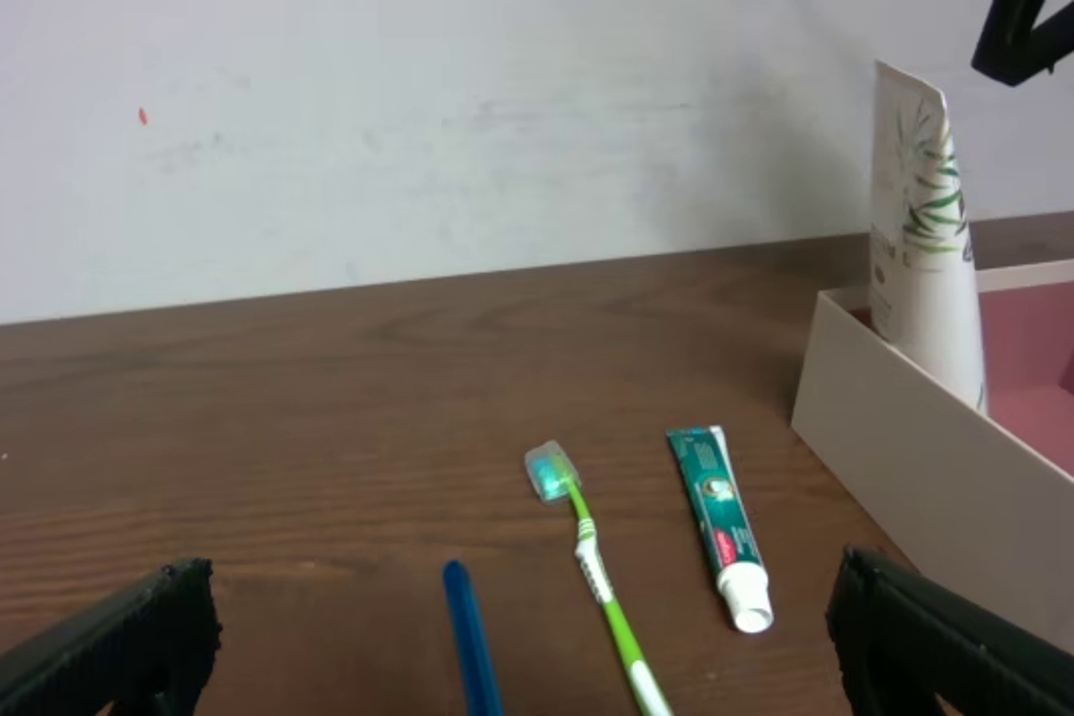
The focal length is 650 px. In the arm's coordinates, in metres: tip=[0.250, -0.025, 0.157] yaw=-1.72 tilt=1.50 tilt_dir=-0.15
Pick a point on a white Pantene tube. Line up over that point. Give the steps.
White Pantene tube: at (923, 297)
Where the gripper would land: below the image
Offset right in the image ~ 0.183 m
Offset up in the image ~ 0.195 m
Image right, in the arm's axes = (cos(yaw), sin(yaw)) = (cos(-1.72), sin(-1.72)) = (-0.149, -0.989)
Image up, in the arm's axes = (-sin(yaw), cos(yaw)) = (0.989, -0.149)
Move = offset right * image right + offset up * image up = 0.183 * (-0.149, -0.989) + 0.195 * (0.989, -0.149) = (0.166, -0.210) m
Target = tip + move = (0.250, -0.025) + (0.166, -0.210) = (0.416, -0.235) m
Distance to move = sqrt(0.166**2 + (-0.210)**2) = 0.268 m
Lined up already (within 0.02 m)? 0.268 >= 0.02, so no
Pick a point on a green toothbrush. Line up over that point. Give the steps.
Green toothbrush: at (551, 470)
Where the gripper would land: below the image
Offset right in the image ~ 0.019 m
Offset up in the image ~ 0.217 m
Image right, in the arm's axes = (cos(yaw), sin(yaw)) = (cos(-1.72), sin(-1.72)) = (-0.149, -0.989)
Image up, in the arm's axes = (-sin(yaw), cos(yaw)) = (0.989, -0.149)
Move = offset right * image right + offset up * image up = 0.019 * (-0.149, -0.989) + 0.217 * (0.989, -0.149) = (0.212, -0.051) m
Target = tip + move = (0.250, -0.025) + (0.212, -0.051) = (0.462, -0.076) m
Distance to move = sqrt(0.212**2 + (-0.051)**2) = 0.218 m
Lined up already (within 0.02 m)? 0.218 >= 0.02, so no
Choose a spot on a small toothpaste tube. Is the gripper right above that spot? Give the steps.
Small toothpaste tube: at (697, 444)
Where the gripper would land: below the image
Offset right in the image ~ 0.101 m
Offset up in the image ~ 0.228 m
Image right, in the arm's axes = (cos(yaw), sin(yaw)) = (cos(-1.72), sin(-1.72)) = (-0.149, -0.989)
Image up, in the arm's axes = (-sin(yaw), cos(yaw)) = (0.989, -0.149)
Move = offset right * image right + offset up * image up = 0.101 * (-0.149, -0.989) + 0.228 * (0.989, -0.149) = (0.210, -0.134) m
Target = tip + move = (0.250, -0.025) + (0.210, -0.134) = (0.460, -0.159) m
Distance to move = sqrt(0.210**2 + (-0.134)**2) = 0.249 m
Lined up (within 0.02 m)? 0.249 >= 0.02, so no
